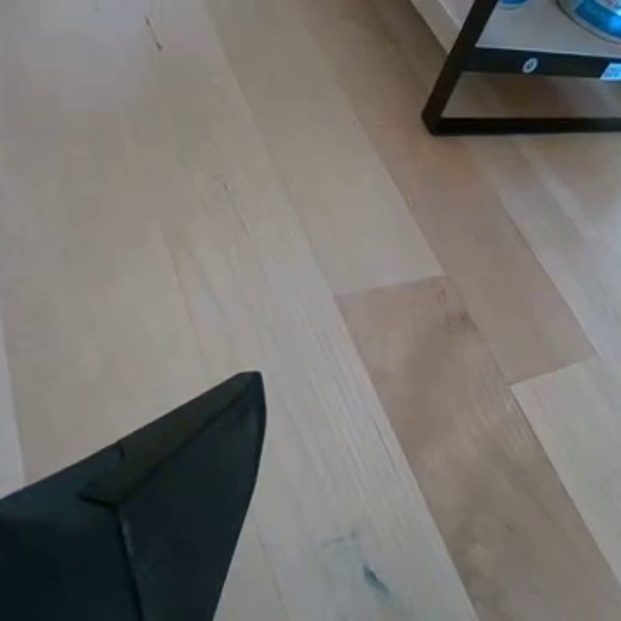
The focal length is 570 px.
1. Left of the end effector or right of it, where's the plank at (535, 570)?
right
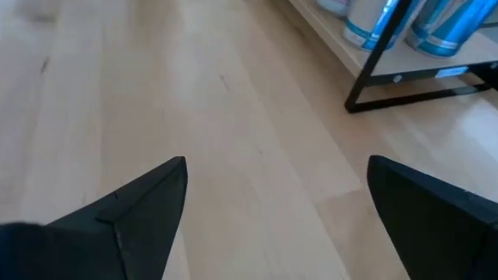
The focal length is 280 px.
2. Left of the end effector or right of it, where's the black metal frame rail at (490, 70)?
right
